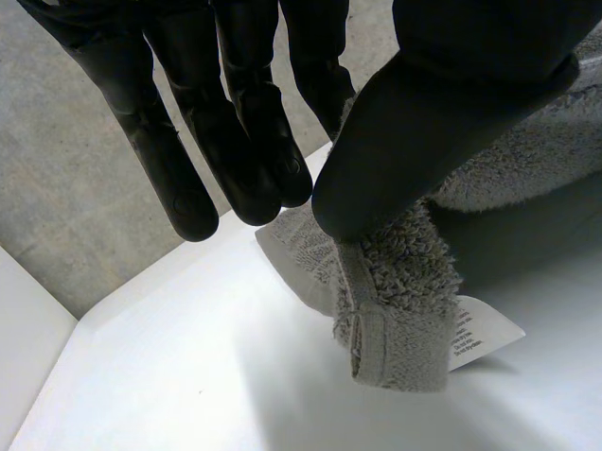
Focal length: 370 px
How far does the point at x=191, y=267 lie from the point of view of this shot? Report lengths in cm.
50.7 centimeters

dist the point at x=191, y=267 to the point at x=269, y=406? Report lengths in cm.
33.4 centimeters

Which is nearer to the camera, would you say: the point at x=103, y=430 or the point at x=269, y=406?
The point at x=269, y=406

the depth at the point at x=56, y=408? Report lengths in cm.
36.6 centimeters

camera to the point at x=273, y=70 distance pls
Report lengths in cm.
65.4 centimeters

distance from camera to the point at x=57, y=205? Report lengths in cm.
59.5 centimeters

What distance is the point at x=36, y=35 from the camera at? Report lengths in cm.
54.1 centimeters

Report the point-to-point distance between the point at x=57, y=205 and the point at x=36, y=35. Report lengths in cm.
25.2 centimeters

